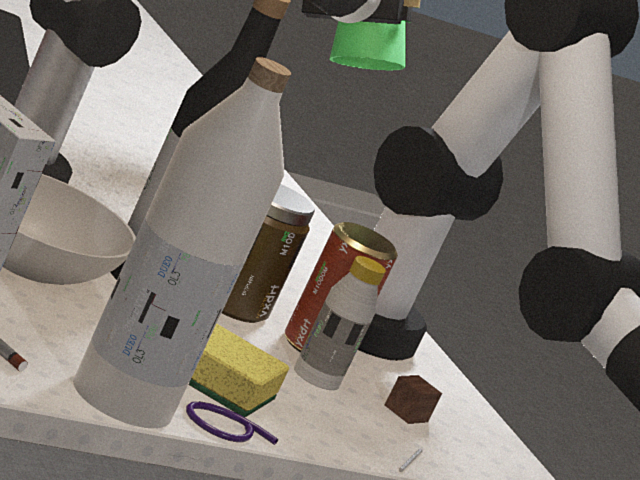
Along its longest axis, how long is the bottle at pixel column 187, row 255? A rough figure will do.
0.3 metres
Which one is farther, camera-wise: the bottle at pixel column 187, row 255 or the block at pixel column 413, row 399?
the block
